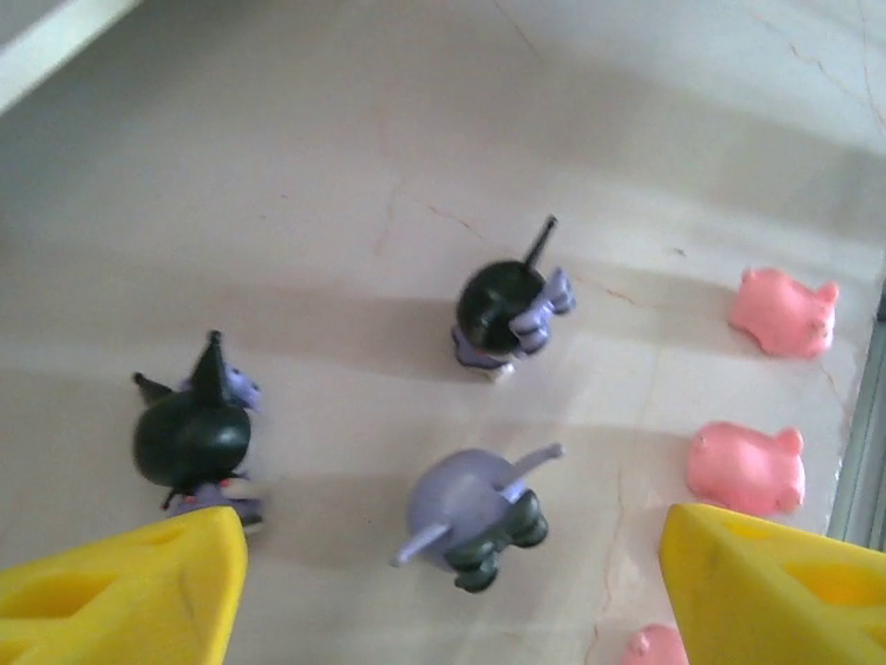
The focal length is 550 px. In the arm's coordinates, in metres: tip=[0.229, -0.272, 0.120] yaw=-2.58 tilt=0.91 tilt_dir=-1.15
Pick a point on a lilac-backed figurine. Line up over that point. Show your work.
Lilac-backed figurine: at (471, 514)
Where the gripper would land: (417, 554)
Offset right in the image ≈ 0.015 m
Offset up in the image ≈ 0.011 m
Image right, in the arm's axes = (cos(yaw), sin(yaw)) = (cos(-2.58), sin(-2.58)) = (-0.846, -0.533)
Image up, in the arm's axes = (-sin(yaw), cos(yaw)) = (0.533, -0.846)
Move = offset right × image right + offset up × image up = 0.015 × (-0.846, -0.533) + 0.011 × (0.533, -0.846) = (-0.007, -0.017) m
Goal = tip + move = (0.229, -0.272) + (-0.007, -0.017) = (0.222, -0.289) m
Distance to move = √((-0.007)² + (-0.017)²) = 0.018 m
Lined up to begin with (within 0.02 m)? 0.018 < 0.02, so yes
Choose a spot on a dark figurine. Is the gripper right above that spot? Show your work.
Dark figurine: at (195, 437)
Where the gripper would land: (417, 554)
Offset right in the image ≈ -0.064 m
Offset up in the image ≈ 0.033 m
Image right, in the arm's axes = (cos(yaw), sin(yaw)) = (cos(-2.58), sin(-2.58)) = (-0.846, -0.533)
Image up, in the arm's axes = (-sin(yaw), cos(yaw)) = (0.533, -0.846)
Move = offset right × image right + offset up × image up = -0.064 × (-0.846, -0.533) + 0.033 × (0.533, -0.846) = (0.072, 0.006) m
Goal = tip + move = (0.229, -0.272) + (0.072, 0.006) = (0.301, -0.266) m
Distance to move = √(0.072² + 0.006²) = 0.072 m
Lined up (within 0.02 m)? 0.072 ≥ 0.02, so no
